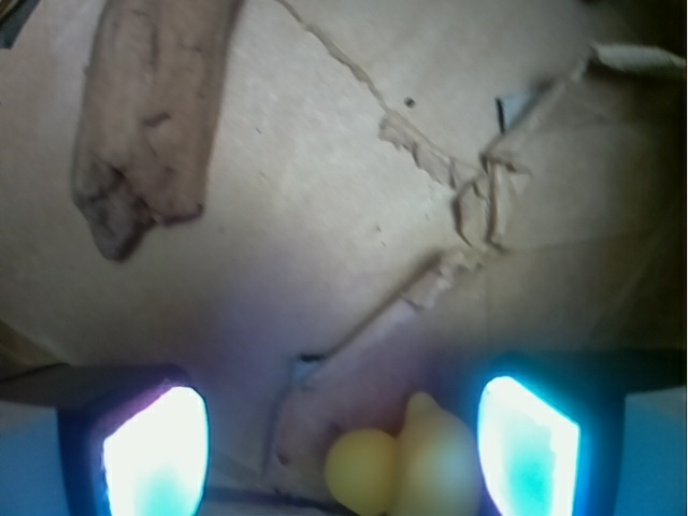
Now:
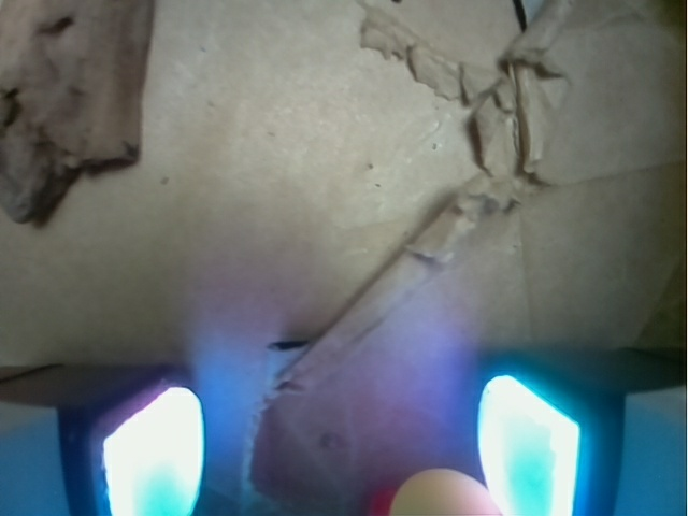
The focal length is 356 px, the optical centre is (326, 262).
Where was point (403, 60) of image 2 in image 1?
[410, 152]
